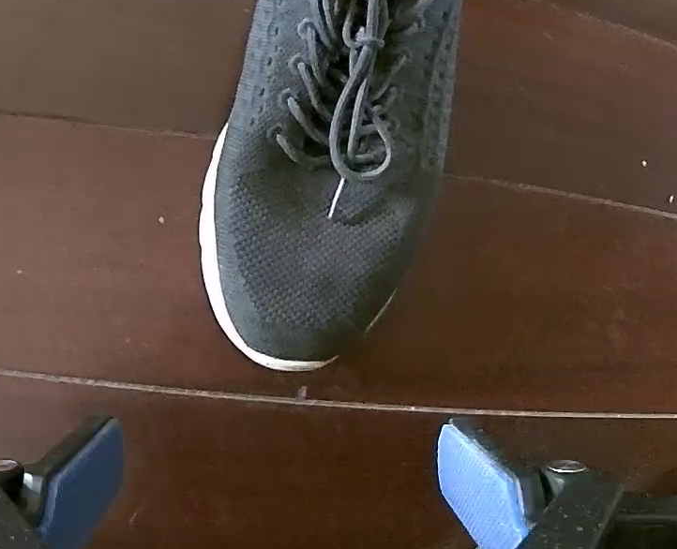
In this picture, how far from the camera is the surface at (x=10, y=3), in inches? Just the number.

11.1

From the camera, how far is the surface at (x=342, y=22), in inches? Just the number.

9.6

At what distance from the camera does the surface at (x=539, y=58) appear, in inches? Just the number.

14.1

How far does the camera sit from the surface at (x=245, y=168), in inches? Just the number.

10.0

